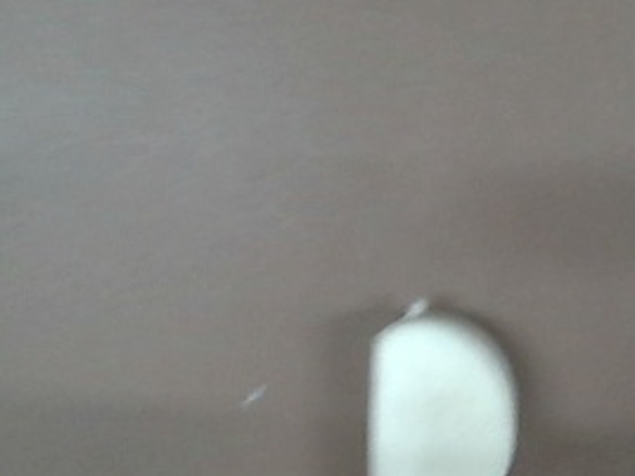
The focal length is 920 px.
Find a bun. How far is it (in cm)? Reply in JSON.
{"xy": [439, 417], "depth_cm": 27.5}
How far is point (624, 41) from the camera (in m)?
0.278
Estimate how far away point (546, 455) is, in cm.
30.3
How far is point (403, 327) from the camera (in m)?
0.275
